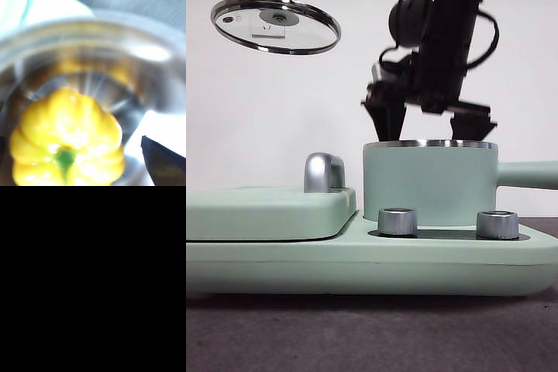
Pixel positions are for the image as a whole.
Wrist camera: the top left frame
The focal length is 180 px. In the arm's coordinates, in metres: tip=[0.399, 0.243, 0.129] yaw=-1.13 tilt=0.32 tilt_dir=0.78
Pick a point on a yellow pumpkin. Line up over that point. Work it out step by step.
Yellow pumpkin: pixel (67, 160)
Where the gripper would land: (74, 142)
Gap right in the image ≈ -0.003 m
Gap up in the image ≈ -0.008 m
Image right, in the arm's axes = (cos(yaw), sin(yaw)) = (cos(-1.13), sin(-1.13)) = (0.427, -0.904)
Image up, in the arm's axes = (-sin(yaw), cos(yaw)) = (0.904, 0.427)
Move = gap right × image right + gap up × image up = -0.003 × (0.427, -0.904) + (-0.008) × (0.904, 0.427) = (-0.009, -0.001) m
New position = tip + move = (0.399, 0.243) + (-0.009, -0.001) = (0.390, 0.242) m
Length of the move = √((-0.009)² + (-0.001)²) = 0.009 m
Lined up to begin with (within 0.02 m)? 0.009 < 0.02, so yes
